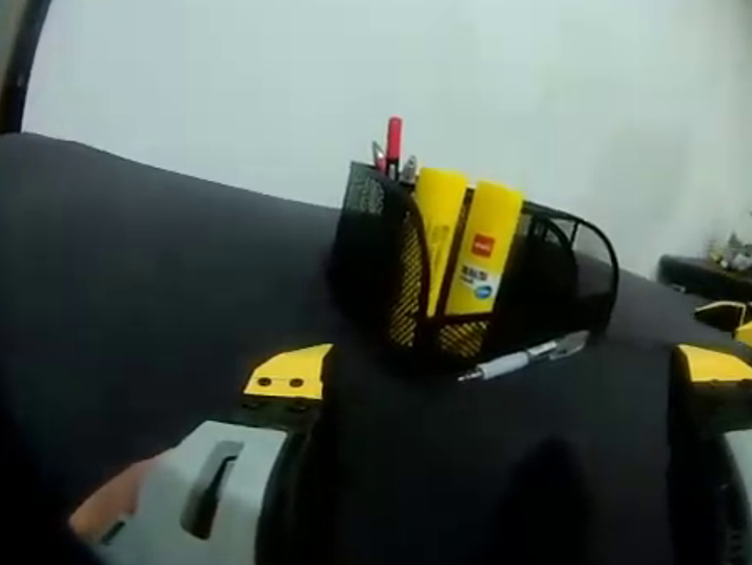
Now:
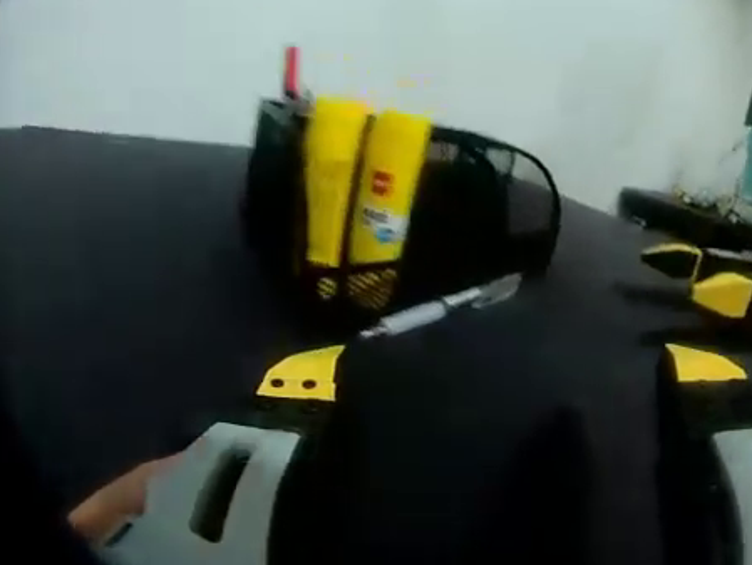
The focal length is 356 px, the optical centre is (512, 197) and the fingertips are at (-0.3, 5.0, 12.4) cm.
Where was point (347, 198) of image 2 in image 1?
[448, 258]
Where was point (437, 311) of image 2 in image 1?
[522, 360]
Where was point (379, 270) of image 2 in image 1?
[474, 322]
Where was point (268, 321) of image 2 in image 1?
[353, 362]
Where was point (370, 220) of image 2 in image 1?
[470, 278]
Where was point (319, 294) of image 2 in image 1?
[407, 341]
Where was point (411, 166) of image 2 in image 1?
[508, 232]
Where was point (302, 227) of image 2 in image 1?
[403, 281]
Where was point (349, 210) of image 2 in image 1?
[448, 268]
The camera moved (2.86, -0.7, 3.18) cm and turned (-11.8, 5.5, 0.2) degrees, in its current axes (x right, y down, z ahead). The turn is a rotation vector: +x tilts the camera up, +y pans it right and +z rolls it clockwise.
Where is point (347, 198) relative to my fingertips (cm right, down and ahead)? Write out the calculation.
In image 1: (448, 258)
Lens distortion: too large to triangulate
Depth ≈ 17.2 cm
Right of the camera ≈ -8.6 cm
Down from the camera ≈ 0.1 cm
Offset = (right, down, depth) − fingertips = (-8.6, 0.1, 17.2) − (-0.3, 5.0, 12.4) = (-8.3, -4.9, 4.8) cm
Would the fingertips close on that exact spot? no
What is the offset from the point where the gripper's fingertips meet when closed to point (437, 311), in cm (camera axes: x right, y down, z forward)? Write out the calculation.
In image 1: (522, 360)
Lens distortion: too large to triangulate
Depth ≈ 19.4 cm
Right of the camera ≈ -4.3 cm
Down from the camera ≈ 6.5 cm
Offset = (right, down, depth) − fingertips = (-4.3, 6.5, 19.4) − (-0.3, 5.0, 12.4) = (-4.0, 1.5, 7.0) cm
Would the fingertips close on that exact spot? no
